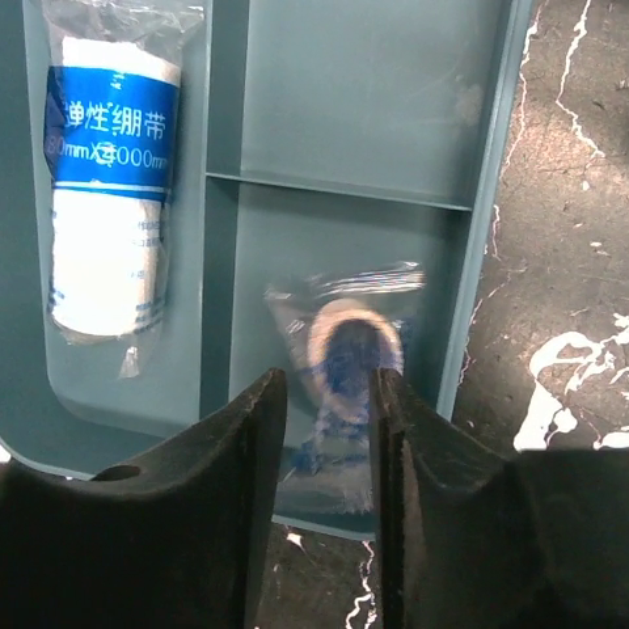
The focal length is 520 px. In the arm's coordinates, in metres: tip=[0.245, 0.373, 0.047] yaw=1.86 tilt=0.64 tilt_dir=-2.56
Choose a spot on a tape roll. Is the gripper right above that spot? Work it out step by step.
Tape roll: at (337, 313)
Going straight down, the gripper lands at: (343, 351)
Offset right in the picture: about -0.003 m
Offset up in the picture: about 0.012 m
Picture right, in the arm's axes = (cos(yaw), sin(yaw)) = (cos(1.86), sin(1.86)) = (-0.285, 0.958)
Picture up, in the arm's axes = (-sin(yaw), cos(yaw)) = (-0.958, -0.285)
Move = offset right * picture right + offset up * picture up = -0.003 * (-0.285, 0.958) + 0.012 * (-0.958, -0.285) = (-0.011, -0.006) m
Goal = tip + move = (0.245, 0.373) + (-0.011, -0.006) = (0.234, 0.367) m
Distance to move = sqrt((-0.011)^2 + (-0.006)^2) = 0.013 m
Lined up (within 0.02 m)? 0.013 < 0.02, so yes
